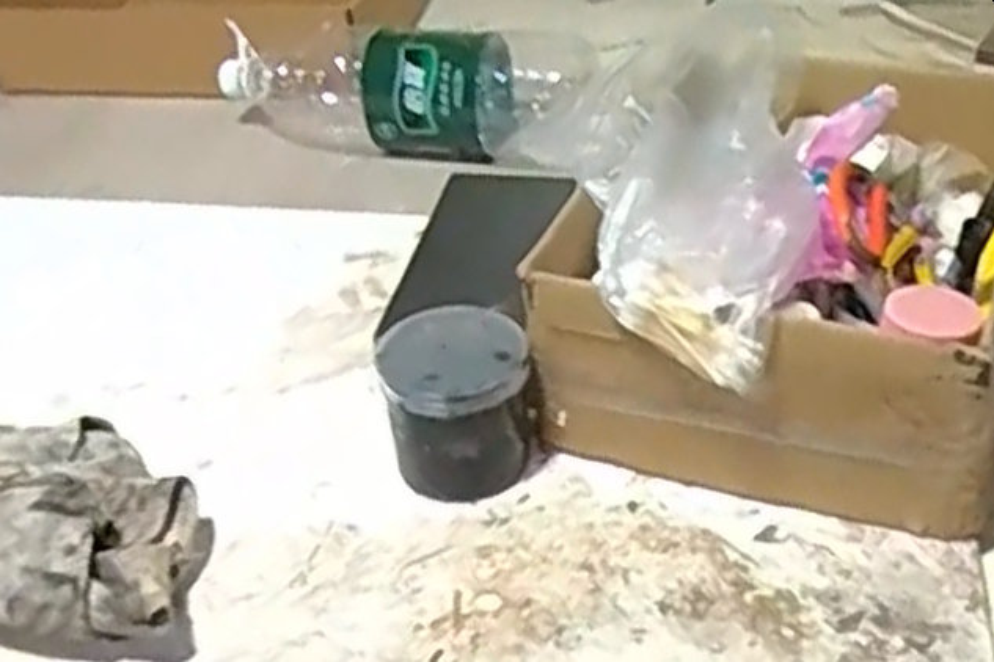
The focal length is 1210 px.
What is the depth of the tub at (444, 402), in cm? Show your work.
Endpoints: (453, 304), (453, 501)
Actual size: about 11.0 cm
Size in pixels = 501 - 304 = 197 px
Depth = focal length * actual size / size in pixels = 1210 * 11.0 / 197 = 67.6 cm
